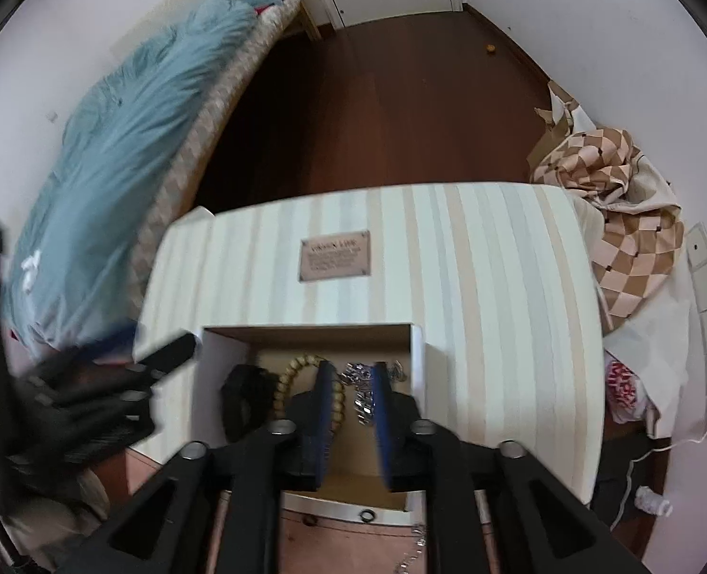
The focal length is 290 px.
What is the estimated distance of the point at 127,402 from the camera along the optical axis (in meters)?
0.090

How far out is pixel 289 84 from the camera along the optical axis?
50.93 inches

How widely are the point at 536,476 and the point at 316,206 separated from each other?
315 millimetres

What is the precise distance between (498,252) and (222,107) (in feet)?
2.417

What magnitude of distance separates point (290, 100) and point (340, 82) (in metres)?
0.264

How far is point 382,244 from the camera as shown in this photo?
28.1cm

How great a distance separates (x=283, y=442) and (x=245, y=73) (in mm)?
1004

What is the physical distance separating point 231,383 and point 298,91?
1499mm

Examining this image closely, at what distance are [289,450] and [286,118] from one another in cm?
139.6

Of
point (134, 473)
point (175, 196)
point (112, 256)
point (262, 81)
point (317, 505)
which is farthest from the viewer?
point (262, 81)

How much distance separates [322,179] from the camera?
0.950 meters

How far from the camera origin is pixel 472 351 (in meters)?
0.224

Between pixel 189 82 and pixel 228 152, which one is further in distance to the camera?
pixel 228 152

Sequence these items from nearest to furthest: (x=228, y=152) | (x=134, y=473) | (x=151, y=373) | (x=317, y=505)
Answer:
1. (x=151, y=373)
2. (x=317, y=505)
3. (x=134, y=473)
4. (x=228, y=152)

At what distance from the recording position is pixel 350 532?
19.3cm

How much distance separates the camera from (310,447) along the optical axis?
0.230 feet

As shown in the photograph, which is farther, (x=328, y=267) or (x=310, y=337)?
(x=328, y=267)

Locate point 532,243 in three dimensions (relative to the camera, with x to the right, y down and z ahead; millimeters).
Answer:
(168, -42, 237)

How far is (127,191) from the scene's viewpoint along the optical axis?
37.5 centimetres

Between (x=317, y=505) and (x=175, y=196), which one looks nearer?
(x=317, y=505)

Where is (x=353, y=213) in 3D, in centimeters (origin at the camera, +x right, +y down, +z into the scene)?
(0.0, -7.7, 30.3)

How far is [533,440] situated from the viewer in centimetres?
18.2

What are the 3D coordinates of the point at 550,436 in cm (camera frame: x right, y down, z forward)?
(16.3, 12.2, 17.7)
